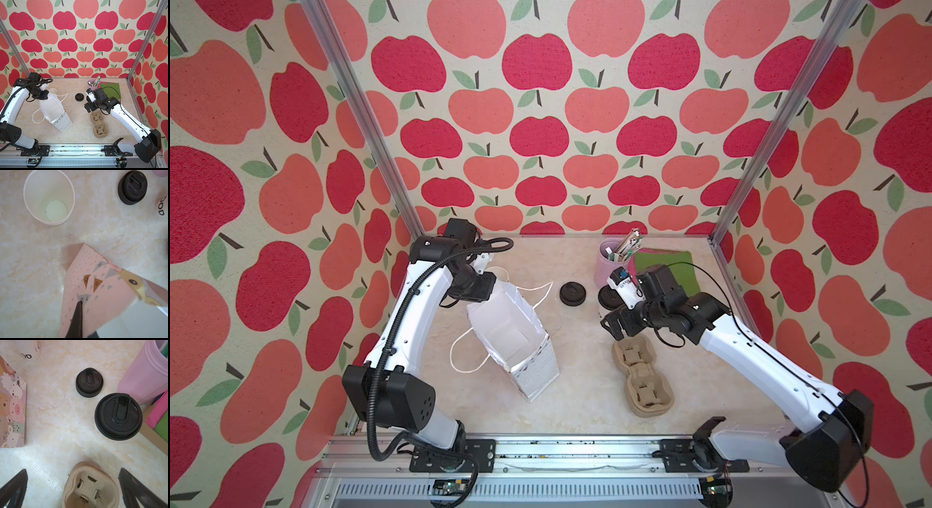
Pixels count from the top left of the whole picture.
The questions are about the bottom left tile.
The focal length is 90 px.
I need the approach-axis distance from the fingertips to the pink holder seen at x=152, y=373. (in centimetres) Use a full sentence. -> The pink holder seen at x=152, y=373 lies ahead of the gripper tips, along the gripper axis, by 14.8 centimetres.
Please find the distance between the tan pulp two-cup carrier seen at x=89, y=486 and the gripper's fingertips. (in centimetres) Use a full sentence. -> The distance separating the tan pulp two-cup carrier seen at x=89, y=486 from the fingertips is 17.3 centimetres.
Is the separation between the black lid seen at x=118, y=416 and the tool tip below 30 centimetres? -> Yes
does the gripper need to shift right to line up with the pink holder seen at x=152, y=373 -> Yes
